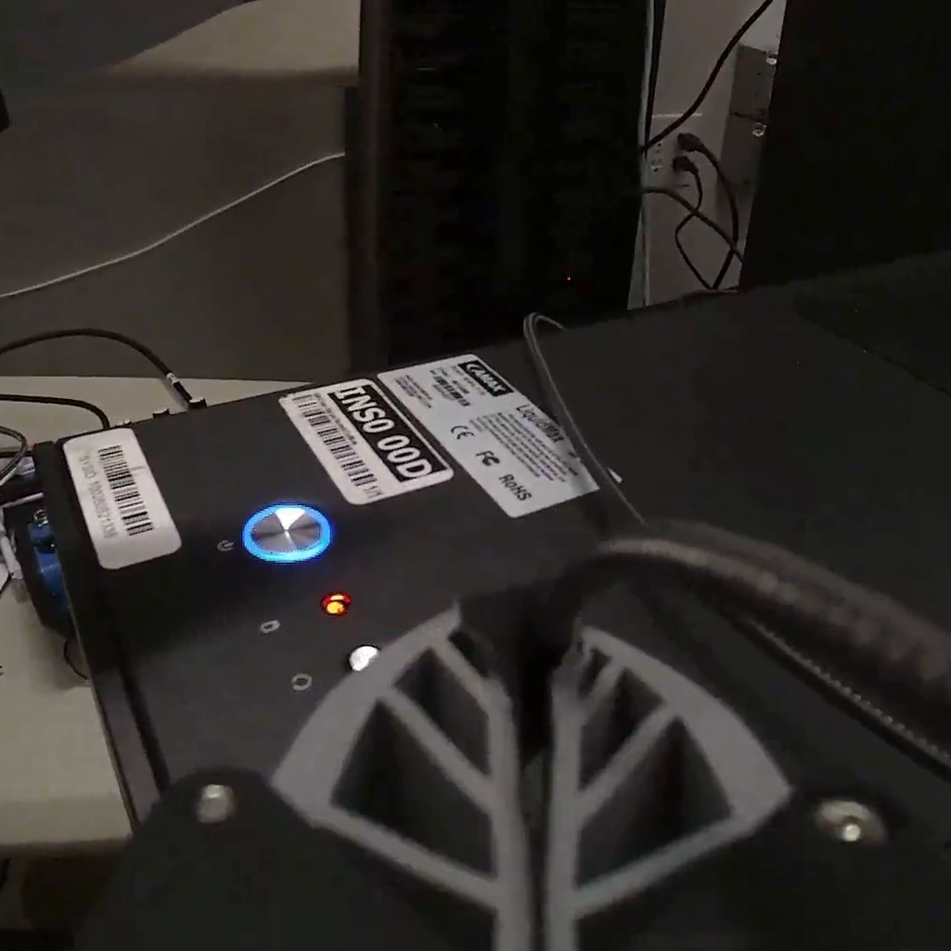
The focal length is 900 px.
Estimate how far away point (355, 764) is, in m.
0.086
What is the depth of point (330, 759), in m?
0.084
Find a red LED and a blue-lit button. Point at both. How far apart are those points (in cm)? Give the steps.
Red LED: pixel (338, 607), depth ≈ 16.4 cm
Blue-lit button: pixel (289, 530), depth ≈ 18.2 cm
Offset in the image plane ≈ 1.8 cm
Depth offset = 18.2 − 16.4 = 1.8 cm
Total distance = √(offset in the image plane² + depth offset²) = √(1.8² + 1.8²) = 2.5 cm
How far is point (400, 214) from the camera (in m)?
1.005
